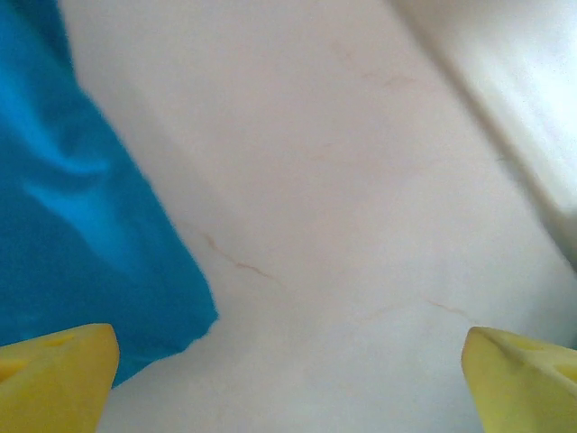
depth from camera for the spot at pixel (288, 136)
I need it in centimeters. 23.7 cm
Camera distance of the spot at pixel (35, 61) in centimeters? 18.3 cm
Which one is more distant from the lens: the spot at pixel (160, 153) or the spot at pixel (108, 362)? The spot at pixel (160, 153)
